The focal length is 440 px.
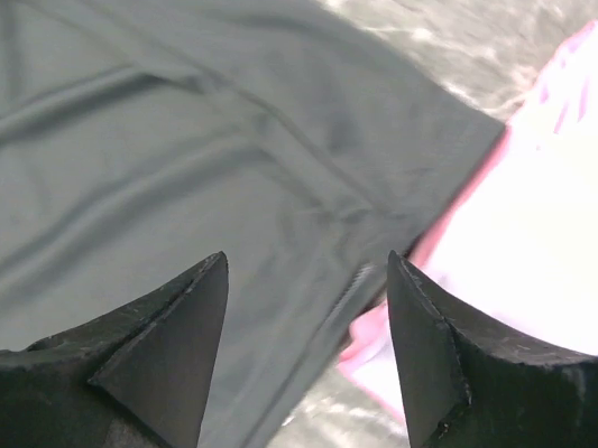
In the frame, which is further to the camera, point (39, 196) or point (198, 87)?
point (39, 196)

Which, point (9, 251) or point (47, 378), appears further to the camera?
point (9, 251)

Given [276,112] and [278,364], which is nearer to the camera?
[276,112]

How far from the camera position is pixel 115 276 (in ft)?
0.891

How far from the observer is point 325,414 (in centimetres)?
25.7

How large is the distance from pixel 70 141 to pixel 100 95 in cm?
3.4

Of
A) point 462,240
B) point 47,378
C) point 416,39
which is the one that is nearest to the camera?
point 47,378

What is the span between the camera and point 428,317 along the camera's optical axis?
90 millimetres

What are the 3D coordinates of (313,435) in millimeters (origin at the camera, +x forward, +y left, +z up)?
(260, -9, -123)

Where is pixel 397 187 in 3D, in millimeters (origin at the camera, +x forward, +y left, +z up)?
(229, -52, 19)

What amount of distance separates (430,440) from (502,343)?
28 mm

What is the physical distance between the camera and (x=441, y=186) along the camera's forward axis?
224 mm

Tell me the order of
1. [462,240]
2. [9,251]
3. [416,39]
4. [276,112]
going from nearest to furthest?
[462,240]
[416,39]
[276,112]
[9,251]

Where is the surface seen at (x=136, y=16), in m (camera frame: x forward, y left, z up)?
(0.246, 0.091, 0.117)

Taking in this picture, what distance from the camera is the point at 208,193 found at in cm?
25.2

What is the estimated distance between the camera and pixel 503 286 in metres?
0.178

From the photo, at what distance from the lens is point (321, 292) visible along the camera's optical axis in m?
0.246

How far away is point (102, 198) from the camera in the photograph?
26.6cm

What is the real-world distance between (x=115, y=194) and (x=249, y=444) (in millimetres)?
169

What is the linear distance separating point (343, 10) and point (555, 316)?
0.577 ft

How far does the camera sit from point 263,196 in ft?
0.806

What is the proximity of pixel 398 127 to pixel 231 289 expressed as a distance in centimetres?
13.0

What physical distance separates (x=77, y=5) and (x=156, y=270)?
15.9 centimetres
